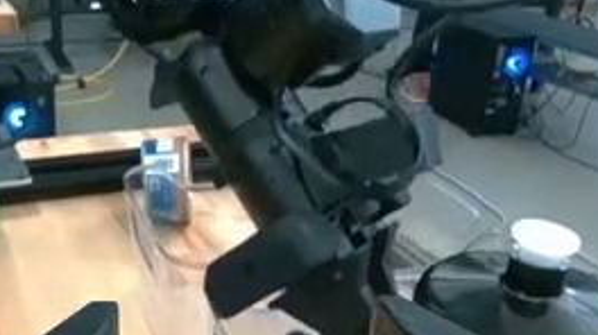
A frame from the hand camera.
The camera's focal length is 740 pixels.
From the look of it, the spot at pixel [508, 26] is 11.9 feet from the camera.
From the look of it, the spot at pixel [118, 277] is 2.1 feet from the camera.
From the look of it, the spot at pixel [528, 89] is 12.2 feet from the camera.
From the look of it, the spot at pixel [241, 28] is 1.2 feet from the camera.
From the look of it, the spot at pixel [587, 155] is 11.3 feet from the camera.
From the look of it, the spot at pixel [592, 3] is 12.4 feet from the camera.
The spot at pixel [528, 39] appears at a camera distance of 11.8 feet.
The 3D distance between the spot at pixel [592, 3] and the spot at pixel [118, 277] comes to 11.8 feet.
